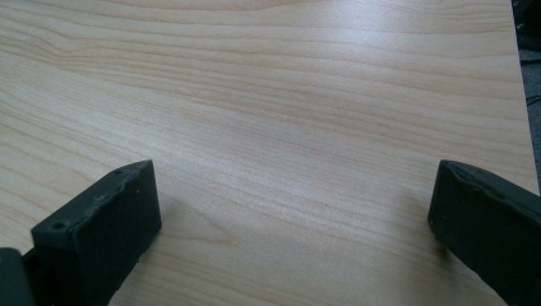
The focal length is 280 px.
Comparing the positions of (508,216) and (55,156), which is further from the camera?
(55,156)

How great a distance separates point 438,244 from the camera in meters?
0.093

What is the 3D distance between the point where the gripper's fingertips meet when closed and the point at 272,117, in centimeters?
2.4

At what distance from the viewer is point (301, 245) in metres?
0.092

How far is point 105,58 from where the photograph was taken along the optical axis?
130 millimetres

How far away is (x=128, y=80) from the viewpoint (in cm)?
12.4

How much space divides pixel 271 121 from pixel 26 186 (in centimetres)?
9.5

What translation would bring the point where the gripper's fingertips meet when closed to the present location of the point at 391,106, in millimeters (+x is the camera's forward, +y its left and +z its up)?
(6, -43, 28)

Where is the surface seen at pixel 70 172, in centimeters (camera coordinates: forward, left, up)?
(10.4, 7.5, -0.7)

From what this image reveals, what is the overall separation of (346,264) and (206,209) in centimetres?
5.1

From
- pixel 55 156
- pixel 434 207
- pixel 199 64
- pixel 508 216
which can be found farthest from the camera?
pixel 199 64

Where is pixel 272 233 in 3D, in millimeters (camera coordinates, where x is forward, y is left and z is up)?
(94, -1, -27)

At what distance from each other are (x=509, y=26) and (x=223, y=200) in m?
0.166

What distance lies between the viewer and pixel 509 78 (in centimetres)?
12.6

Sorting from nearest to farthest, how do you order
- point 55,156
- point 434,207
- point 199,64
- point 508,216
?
1. point 508,216
2. point 434,207
3. point 55,156
4. point 199,64

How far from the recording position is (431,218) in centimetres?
9.0

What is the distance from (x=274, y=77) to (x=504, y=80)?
10.4cm

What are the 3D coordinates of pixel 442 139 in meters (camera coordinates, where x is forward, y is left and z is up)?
(0.111, -0.070, 0.006)

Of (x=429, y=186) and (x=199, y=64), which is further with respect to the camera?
(x=199, y=64)

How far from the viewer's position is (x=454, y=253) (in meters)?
0.076

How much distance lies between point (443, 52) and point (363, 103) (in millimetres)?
53

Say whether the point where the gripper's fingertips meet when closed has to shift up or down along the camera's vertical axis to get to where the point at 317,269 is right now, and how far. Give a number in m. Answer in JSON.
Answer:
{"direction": "down", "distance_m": 0.029}

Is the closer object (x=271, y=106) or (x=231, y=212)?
(x=231, y=212)

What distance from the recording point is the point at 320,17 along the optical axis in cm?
14.3

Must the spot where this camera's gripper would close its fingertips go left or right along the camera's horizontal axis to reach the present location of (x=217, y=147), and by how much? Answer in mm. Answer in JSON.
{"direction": "left", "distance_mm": 29}

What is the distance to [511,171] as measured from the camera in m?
0.105
